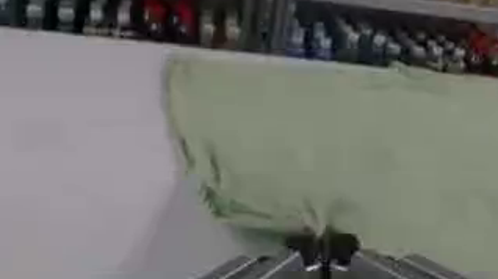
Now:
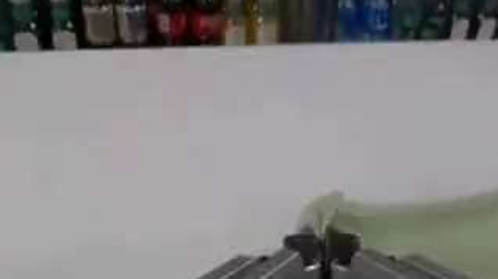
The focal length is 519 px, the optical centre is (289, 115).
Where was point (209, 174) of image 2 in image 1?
[162, 100]
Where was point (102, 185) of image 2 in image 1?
[105, 96]
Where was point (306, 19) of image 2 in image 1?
hidden
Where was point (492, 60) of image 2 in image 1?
[350, 74]
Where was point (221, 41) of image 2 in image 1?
hidden
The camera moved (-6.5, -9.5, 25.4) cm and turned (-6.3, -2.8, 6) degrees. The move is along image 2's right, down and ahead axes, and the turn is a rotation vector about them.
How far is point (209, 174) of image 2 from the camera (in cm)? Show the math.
In image 1: (162, 100)
Lens distortion: small
With the camera's turn undone = (162, 100) rotated by (6.3, 2.8, -6) degrees = (184, 55)
Shift in y = 55 - 174 = -119 px
Pixels from centre = 55 - 115 = -60 px
Depth = (focal length × move down - pixels from centre × move ahead) / shift = (519 × (-9.5) - (-60) × 25.4) / (-119) = (-4930.5 - (-1524)) / (-119) = -3406.5 / (-119) = 28.6 cm
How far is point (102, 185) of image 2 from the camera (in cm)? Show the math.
In image 1: (105, 96)
Lens distortion: small
With the camera's turn undone = (105, 96) rotated by (6.3, 2.8, -6) degrees = (128, 57)
Shift in y = 57 - 185 = -128 px
Pixels from centre = 57 - 115 = -58 px
Depth = (focal length × move down - pixels from centre × move ahead) / shift = (519 × (-9.5) - (-58) × 25.4) / (-128) = (-4930.5 - (-1473.2)) / (-128) = -3457.3 / (-128) = 27.0 cm
